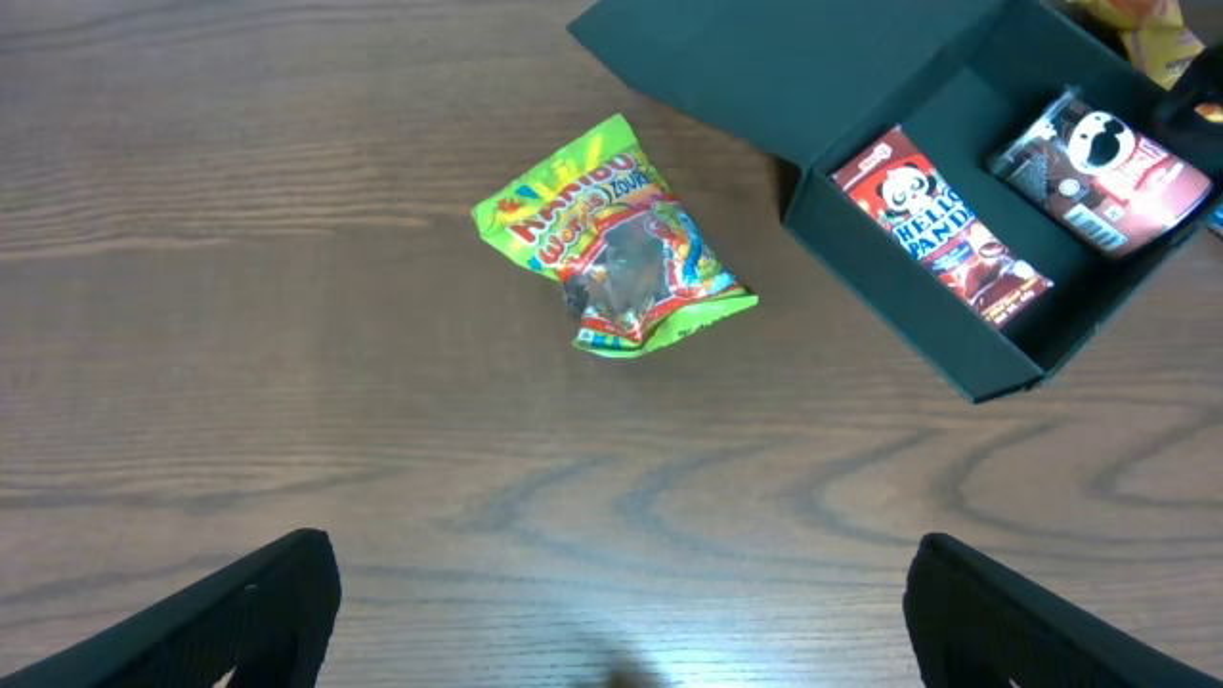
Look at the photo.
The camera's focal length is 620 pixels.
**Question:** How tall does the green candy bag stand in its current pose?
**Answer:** Approx. 4.7 cm

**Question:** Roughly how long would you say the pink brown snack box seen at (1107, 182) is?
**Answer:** Approx. 9.8 cm

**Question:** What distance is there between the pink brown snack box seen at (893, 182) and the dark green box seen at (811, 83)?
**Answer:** Approx. 8.5 cm

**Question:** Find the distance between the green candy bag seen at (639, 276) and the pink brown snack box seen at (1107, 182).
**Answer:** Approx. 29.2 cm

